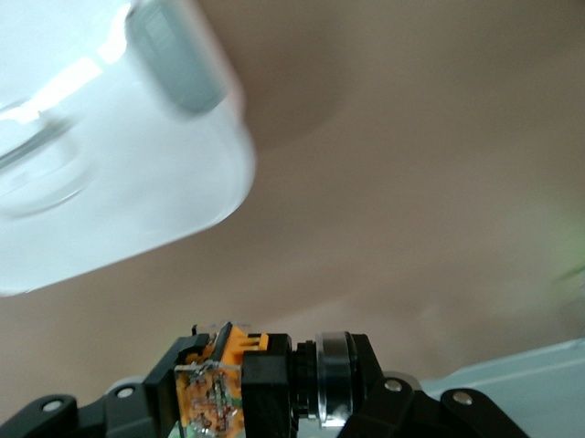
What's the depth to the switch near (229, 384)? I need it in centimetres. Just the number.
12.5

Work out how far pixel (97, 185) is from the camera's viewpoint. I need it in centimetres. Just the number.
27.6

Tell me how far it is between the switch near (229, 384) and the box near (101, 165). I need it in centimetres. Just the number.
21.1

